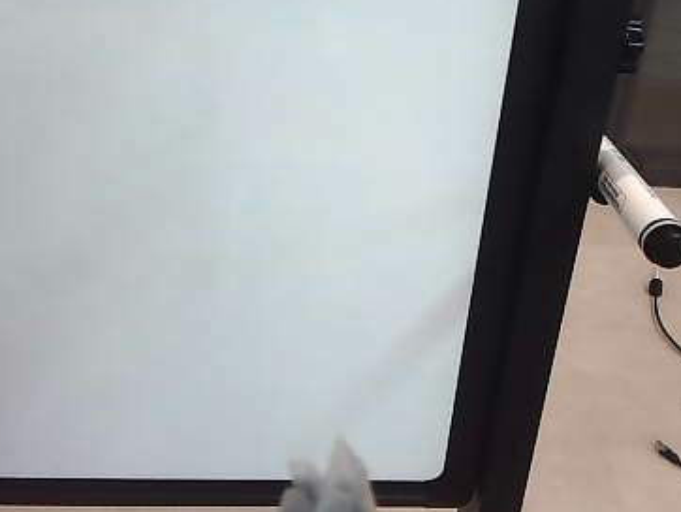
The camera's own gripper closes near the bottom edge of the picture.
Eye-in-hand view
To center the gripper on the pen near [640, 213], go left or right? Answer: Right
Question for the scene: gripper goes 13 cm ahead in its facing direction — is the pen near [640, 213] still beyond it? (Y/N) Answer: Y
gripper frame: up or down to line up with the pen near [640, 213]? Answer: Down
